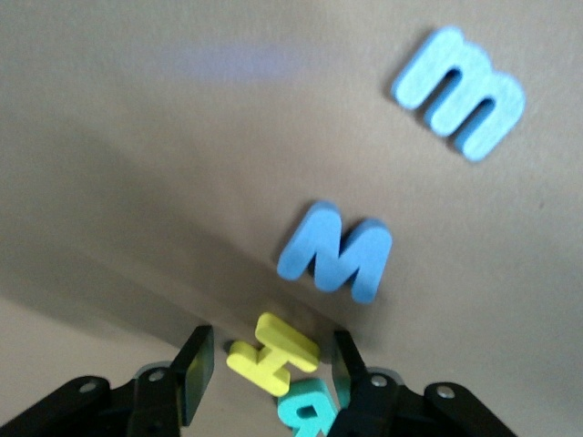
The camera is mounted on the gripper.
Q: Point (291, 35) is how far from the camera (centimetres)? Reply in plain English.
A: Seen from the camera, point (291, 35) lies at a depth of 10.6 centimetres.
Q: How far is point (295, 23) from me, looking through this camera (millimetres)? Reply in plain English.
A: The depth of point (295, 23) is 104 millimetres.
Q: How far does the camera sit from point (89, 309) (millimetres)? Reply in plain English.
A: The distance between the lens and point (89, 309) is 150 millimetres.
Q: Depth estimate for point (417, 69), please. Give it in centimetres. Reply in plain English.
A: Along the camera's viewing axis, point (417, 69) is 10.2 centimetres out.
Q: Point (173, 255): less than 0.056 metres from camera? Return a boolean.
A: false
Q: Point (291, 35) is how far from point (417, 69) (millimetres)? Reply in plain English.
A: The actual distance between point (417, 69) and point (291, 35) is close to 39 millimetres.
